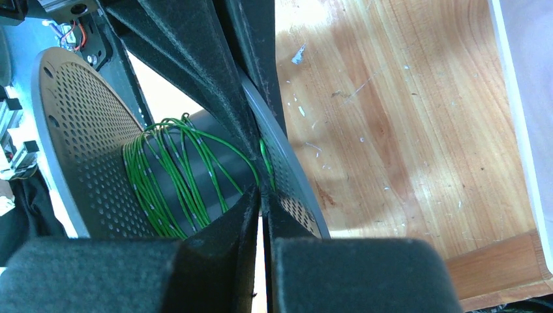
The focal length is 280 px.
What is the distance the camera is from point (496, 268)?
152 mm

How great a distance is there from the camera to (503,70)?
150 mm

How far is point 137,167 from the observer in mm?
143

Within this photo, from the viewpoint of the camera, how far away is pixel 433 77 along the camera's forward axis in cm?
17.0

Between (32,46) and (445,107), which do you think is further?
(32,46)

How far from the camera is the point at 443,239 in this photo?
0.191m

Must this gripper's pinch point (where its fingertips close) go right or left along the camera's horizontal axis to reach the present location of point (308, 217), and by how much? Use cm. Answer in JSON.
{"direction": "right", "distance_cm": 1.9}

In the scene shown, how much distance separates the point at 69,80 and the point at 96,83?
0.096ft

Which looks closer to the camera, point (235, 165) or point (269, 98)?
point (269, 98)

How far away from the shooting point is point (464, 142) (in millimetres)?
169

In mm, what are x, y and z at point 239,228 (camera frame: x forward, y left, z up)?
(89, 11, -23)

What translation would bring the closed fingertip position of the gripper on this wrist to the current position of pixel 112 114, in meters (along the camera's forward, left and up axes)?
(0.004, 0.083, 0.042)

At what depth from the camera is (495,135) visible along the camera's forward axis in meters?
0.160

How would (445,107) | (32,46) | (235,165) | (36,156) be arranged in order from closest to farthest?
(235,165) < (445,107) < (32,46) < (36,156)

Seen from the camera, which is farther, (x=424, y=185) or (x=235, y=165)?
(x=424, y=185)

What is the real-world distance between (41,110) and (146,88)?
0.921 feet

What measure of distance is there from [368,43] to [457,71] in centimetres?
5.7

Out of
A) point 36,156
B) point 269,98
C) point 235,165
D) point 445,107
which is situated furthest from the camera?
point 36,156

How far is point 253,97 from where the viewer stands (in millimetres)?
98

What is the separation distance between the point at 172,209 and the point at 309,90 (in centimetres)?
13.6

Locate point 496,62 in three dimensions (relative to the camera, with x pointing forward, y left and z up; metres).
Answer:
(0.151, -0.121, 0.050)

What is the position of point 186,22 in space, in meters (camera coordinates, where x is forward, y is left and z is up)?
(0.075, 0.023, 0.036)

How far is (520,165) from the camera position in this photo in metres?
0.157

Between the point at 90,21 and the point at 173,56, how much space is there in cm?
37.9

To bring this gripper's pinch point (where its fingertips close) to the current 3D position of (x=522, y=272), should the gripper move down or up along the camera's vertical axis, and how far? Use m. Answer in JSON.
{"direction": "down", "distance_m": 0.039}

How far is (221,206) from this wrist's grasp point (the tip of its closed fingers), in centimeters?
2.4

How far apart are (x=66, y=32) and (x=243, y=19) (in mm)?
490
